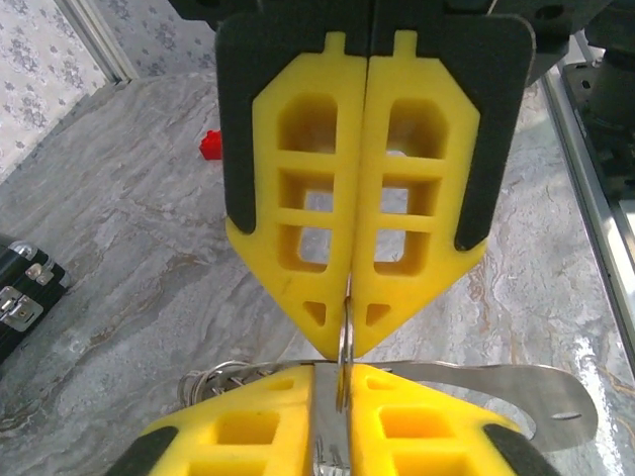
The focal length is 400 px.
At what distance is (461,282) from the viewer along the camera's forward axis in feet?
0.992

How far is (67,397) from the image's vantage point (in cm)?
32.1

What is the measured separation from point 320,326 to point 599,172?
13.96 inches

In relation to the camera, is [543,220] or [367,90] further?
[543,220]

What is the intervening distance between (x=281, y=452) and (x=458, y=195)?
5.2cm

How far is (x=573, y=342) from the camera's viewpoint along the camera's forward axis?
256 mm

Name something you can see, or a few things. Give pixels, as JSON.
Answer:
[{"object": "keyring", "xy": [343, 334]}]

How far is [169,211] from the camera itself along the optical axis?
1.454 ft

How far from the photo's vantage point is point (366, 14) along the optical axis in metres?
0.065

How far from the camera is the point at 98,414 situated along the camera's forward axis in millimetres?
305

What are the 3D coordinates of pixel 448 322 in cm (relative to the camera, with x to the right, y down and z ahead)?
(9.5, 6.1, 28.5)

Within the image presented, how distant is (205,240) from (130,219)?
0.372 ft

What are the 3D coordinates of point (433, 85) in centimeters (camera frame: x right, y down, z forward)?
(1.9, -2.6, 6.6)

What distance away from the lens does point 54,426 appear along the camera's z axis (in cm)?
30.7

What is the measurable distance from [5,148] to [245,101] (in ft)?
2.300

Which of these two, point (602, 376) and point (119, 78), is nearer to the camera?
point (602, 376)

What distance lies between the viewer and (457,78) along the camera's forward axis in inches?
2.58

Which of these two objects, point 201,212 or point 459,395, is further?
point 201,212
